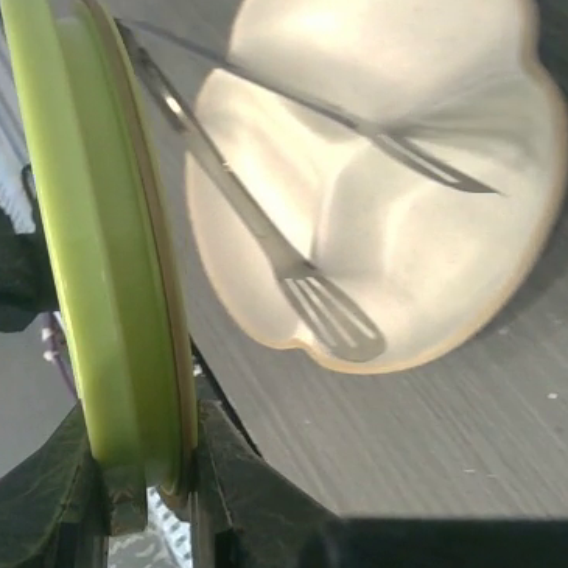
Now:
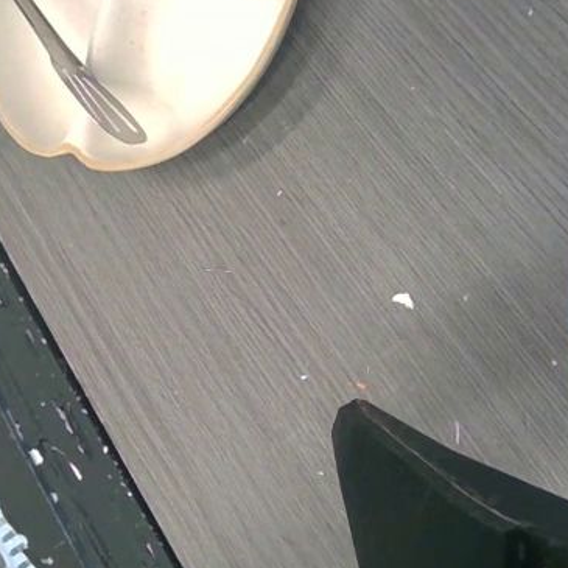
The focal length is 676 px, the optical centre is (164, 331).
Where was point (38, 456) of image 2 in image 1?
out of view
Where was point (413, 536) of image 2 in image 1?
on the gripper
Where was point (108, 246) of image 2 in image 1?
[347, 428]
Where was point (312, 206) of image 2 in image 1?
out of view
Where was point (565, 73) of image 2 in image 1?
out of view
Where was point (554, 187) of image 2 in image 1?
out of view
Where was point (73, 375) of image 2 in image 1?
hidden
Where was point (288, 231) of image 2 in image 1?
out of view
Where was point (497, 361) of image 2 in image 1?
out of view
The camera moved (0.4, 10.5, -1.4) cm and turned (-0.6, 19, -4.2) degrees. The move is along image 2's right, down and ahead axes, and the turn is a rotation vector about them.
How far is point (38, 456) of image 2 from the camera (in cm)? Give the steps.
Match in image 1: out of view, so can't triangulate
Estimated depth ~ 44.9 cm
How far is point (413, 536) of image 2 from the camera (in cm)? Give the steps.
Match in image 1: it moves with the camera, so can't triangulate
Estimated depth ~ 10.4 cm
